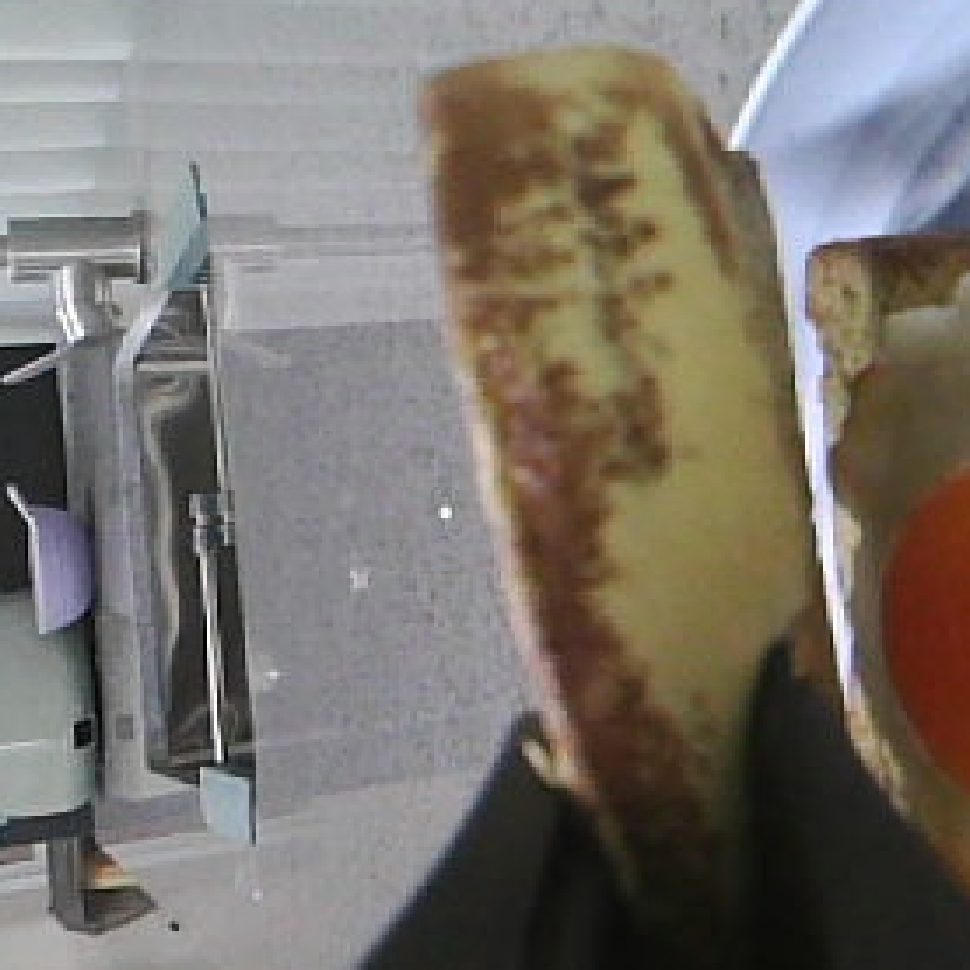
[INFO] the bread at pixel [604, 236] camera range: 11 cm
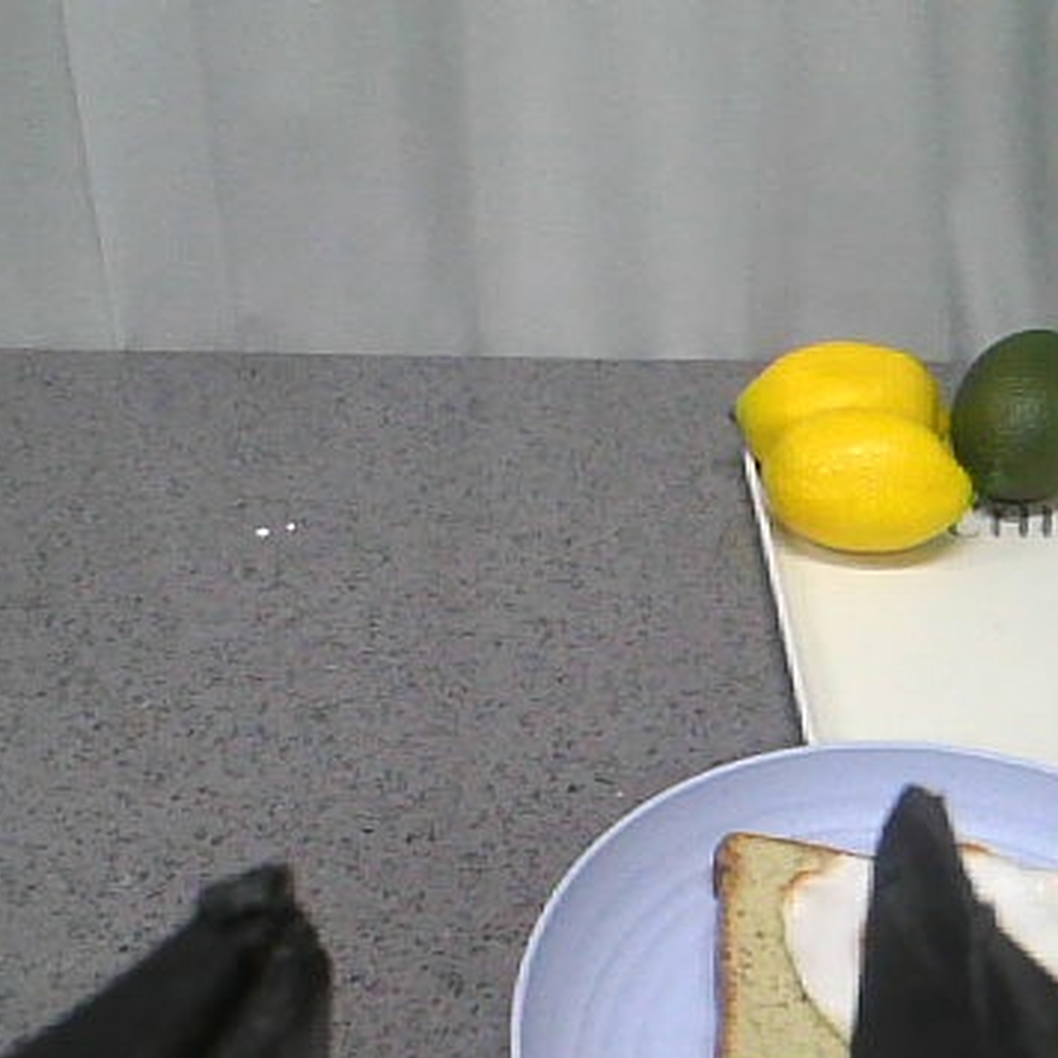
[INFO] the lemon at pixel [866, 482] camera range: 57 cm
